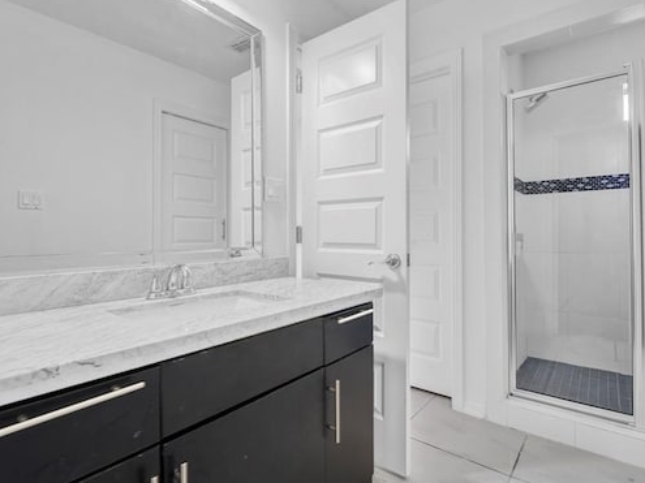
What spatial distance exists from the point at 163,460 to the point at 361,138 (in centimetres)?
142

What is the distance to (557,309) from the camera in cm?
232

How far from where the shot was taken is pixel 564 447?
1.85 metres

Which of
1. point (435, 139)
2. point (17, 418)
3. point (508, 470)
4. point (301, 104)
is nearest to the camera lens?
point (17, 418)

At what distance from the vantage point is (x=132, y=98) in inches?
56.4

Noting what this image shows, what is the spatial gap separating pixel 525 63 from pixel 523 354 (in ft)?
6.07

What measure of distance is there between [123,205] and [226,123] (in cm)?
58

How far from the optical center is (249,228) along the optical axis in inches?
73.0

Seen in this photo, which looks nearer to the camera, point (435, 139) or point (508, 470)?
point (508, 470)

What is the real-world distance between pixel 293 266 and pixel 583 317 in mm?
1801

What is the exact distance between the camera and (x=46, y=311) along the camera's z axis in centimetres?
120

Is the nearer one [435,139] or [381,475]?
[381,475]

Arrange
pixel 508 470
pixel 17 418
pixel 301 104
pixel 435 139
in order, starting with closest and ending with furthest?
pixel 17 418 < pixel 508 470 < pixel 301 104 < pixel 435 139

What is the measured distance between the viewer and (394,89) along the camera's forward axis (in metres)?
1.64

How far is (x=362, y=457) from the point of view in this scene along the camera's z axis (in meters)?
1.46

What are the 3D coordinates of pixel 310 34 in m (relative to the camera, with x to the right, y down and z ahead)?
(-0.06, -1.22, 2.19)

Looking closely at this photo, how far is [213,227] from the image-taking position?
5.61ft

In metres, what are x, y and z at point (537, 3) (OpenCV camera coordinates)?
(1.16, -1.28, 1.91)

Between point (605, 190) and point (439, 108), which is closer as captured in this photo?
point (605, 190)

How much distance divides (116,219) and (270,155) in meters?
0.80

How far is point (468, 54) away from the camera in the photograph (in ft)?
7.09

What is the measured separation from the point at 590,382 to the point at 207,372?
221cm

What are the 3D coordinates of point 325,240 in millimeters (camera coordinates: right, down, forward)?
(19, -9, 1952)
